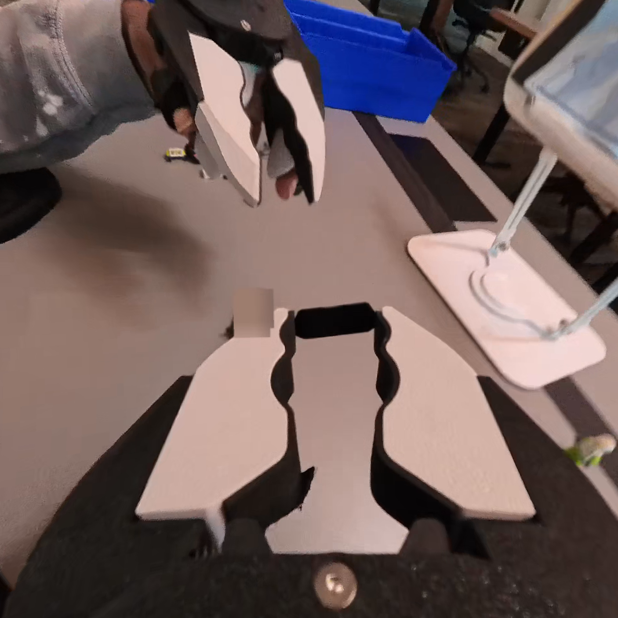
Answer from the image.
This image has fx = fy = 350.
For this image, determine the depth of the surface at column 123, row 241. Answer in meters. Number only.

0.36

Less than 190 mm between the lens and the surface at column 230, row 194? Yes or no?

No

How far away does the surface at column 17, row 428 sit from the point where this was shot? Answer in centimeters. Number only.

23

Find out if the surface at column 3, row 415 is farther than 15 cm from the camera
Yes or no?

Yes

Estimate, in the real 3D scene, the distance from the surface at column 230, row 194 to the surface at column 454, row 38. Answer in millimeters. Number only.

4838

